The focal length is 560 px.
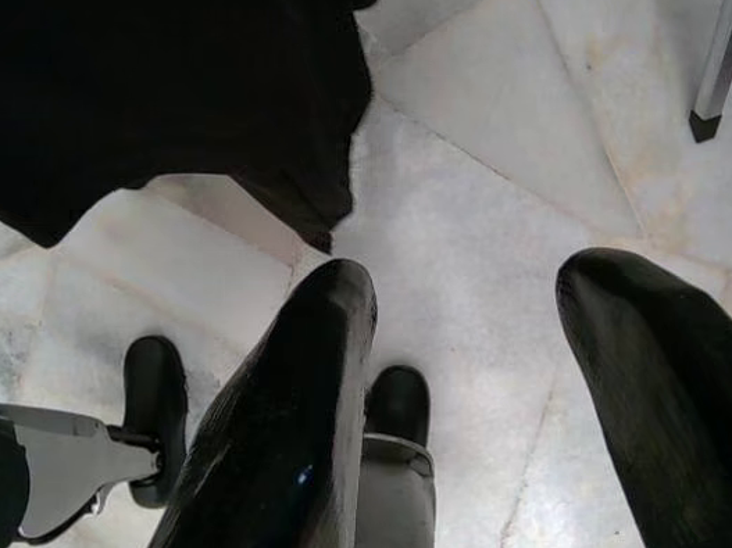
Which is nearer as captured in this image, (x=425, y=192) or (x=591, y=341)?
(x=591, y=341)

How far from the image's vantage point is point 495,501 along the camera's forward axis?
63.7 cm

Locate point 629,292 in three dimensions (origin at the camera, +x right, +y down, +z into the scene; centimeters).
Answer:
(3.7, 0.3, 7.7)

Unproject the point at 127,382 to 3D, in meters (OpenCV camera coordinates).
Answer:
(-0.263, 0.119, 0.630)

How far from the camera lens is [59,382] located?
67.8 centimetres

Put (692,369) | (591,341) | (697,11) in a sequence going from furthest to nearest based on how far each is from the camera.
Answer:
(697,11) → (591,341) → (692,369)

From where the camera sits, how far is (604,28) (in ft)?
1.992

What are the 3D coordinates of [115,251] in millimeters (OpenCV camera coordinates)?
(-294, -26, 665)

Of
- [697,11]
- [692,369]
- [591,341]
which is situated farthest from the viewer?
[697,11]

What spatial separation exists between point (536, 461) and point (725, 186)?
14.45 inches

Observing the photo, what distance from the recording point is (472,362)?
630 mm

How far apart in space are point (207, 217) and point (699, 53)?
58.3 cm

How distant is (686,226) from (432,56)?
34.1 cm

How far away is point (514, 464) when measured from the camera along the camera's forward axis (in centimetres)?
63.1

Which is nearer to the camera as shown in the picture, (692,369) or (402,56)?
(692,369)

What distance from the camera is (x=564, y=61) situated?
0.613 metres

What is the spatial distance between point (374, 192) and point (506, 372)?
0.823ft

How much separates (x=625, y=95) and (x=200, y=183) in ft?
1.615

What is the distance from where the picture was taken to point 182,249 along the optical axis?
65.7cm

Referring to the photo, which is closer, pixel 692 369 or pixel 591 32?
pixel 692 369

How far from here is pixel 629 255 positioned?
0.293ft

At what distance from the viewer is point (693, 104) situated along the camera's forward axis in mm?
597

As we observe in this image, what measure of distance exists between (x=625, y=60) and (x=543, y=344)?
13.02 inches
